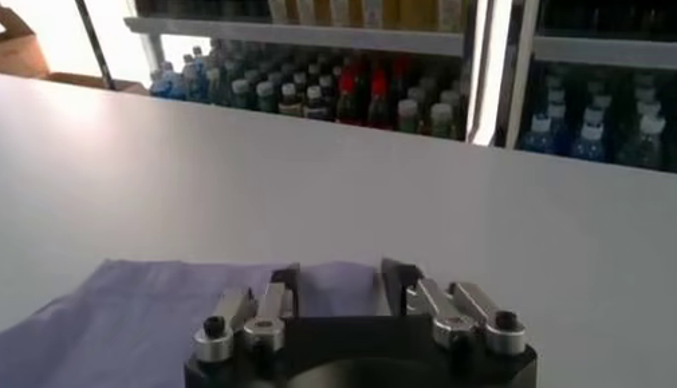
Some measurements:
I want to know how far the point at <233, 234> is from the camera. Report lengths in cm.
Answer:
26.5 centimetres, roughly.
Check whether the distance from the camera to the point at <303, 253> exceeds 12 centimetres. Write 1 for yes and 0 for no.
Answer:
1
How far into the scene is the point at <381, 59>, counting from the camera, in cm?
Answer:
I'd say 101.5 centimetres.
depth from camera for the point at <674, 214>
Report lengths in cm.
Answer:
Depth: 24.6 centimetres.
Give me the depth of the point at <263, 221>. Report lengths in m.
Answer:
The camera is 0.272 metres from the point at <263, 221>.
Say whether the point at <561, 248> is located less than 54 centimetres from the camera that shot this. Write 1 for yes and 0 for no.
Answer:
1
